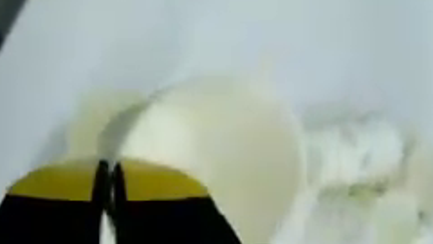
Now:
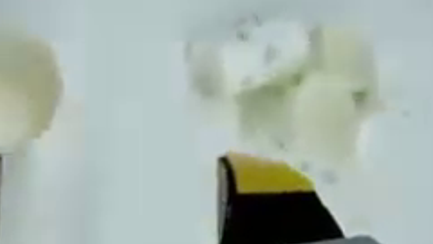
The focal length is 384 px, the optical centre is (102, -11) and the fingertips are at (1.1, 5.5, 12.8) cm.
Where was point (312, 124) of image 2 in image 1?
[381, 233]
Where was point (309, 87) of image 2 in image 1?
[388, 199]
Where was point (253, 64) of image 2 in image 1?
[349, 165]
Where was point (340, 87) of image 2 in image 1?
[411, 205]
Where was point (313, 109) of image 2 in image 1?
[385, 220]
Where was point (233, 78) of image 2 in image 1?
[326, 173]
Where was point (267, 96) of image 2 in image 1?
[351, 197]
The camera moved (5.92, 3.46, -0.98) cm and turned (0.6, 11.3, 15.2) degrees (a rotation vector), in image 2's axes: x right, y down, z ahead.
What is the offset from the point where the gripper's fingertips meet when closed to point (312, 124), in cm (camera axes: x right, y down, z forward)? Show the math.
Same point in image 1: (381, 233)
Lens distortion: too large to triangulate
Depth by eye ≈ 23.7 cm
Right of the camera ≈ 15.3 cm
Down from the camera ≈ 9.8 cm
Offset = (right, down, depth) − fingertips = (15.3, 9.8, 23.7) − (1.1, 5.5, 12.8) = (14.2, 4.3, 10.9) cm
Is that point where the fingertips would close? no
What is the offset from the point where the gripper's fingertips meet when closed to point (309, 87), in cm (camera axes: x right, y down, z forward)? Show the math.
Same point in image 1: (388, 199)
Lens distortion: too large to triangulate
Depth by eye ≈ 25.1 cm
Right of the camera ≈ 15.4 cm
Down from the camera ≈ 7.3 cm
Offset = (right, down, depth) − fingertips = (15.4, 7.3, 25.1) − (1.1, 5.5, 12.8) = (14.3, 1.8, 12.3) cm
Is that point where the fingertips would close? no
